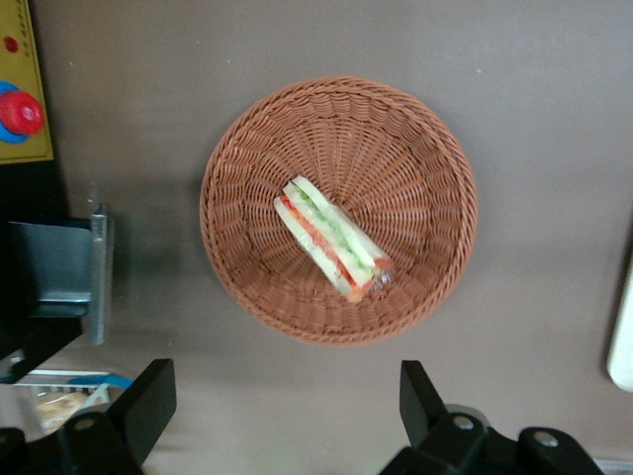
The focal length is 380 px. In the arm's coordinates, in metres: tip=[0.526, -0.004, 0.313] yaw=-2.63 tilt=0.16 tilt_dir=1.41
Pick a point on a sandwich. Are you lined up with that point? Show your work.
Sandwich: pixel (352, 262)
Going straight down, the gripper lands at: (327, 232)
Gap right in the picture ≈ 0.025 m
Gap up in the picture ≈ -0.022 m
Picture right, in the arm's axes = (cos(yaw), sin(yaw)) = (cos(-2.63), sin(-2.63)) = (-0.872, -0.490)
Picture up, in the arm's axes = (-sin(yaw), cos(yaw)) = (0.490, -0.872)
Move = gap right × picture right + gap up × picture up = 0.025 × (-0.872, -0.490) + (-0.022) × (0.490, -0.872) = (-0.033, 0.007) m
New position = tip + move = (0.526, -0.004) + (-0.033, 0.007) = (0.493, 0.003) m
Distance to move = √((-0.033)² + 0.007²) = 0.034 m
Lined up (within 0.02 m)? 0.034 ≥ 0.02, so no
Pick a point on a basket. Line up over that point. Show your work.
Basket: pixel (379, 153)
Going straight down, the gripper lands at: (327, 232)
Gap right in the picture ≈ 0.052 m
Gap up in the picture ≈ 0.070 m
Picture right, in the arm's axes = (cos(yaw), sin(yaw)) = (cos(-2.63), sin(-2.63)) = (-0.872, -0.490)
Picture up, in the arm's axes = (-sin(yaw), cos(yaw)) = (0.490, -0.872)
Move = gap right × picture right + gap up × picture up = 0.052 × (-0.872, -0.490) + 0.070 × (0.490, -0.872) = (-0.011, -0.087) m
New position = tip + move = (0.526, -0.004) + (-0.011, -0.087) = (0.515, -0.091) m
Distance to move = √((-0.011)² + (-0.087)²) = 0.088 m
Lined up already (within 0.02 m)? 0.088 ≥ 0.02, so no
